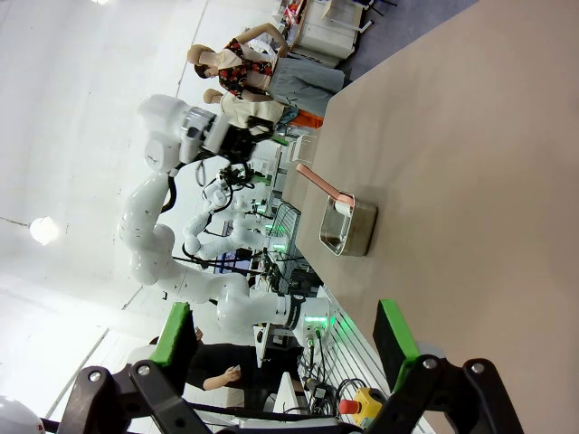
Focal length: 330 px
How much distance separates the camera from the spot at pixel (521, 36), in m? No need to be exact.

0.29 m

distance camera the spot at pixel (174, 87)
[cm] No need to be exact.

429 cm

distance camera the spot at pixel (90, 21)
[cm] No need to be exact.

355 cm

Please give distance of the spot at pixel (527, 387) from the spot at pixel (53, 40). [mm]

5674 mm

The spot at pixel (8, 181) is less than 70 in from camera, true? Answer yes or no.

no

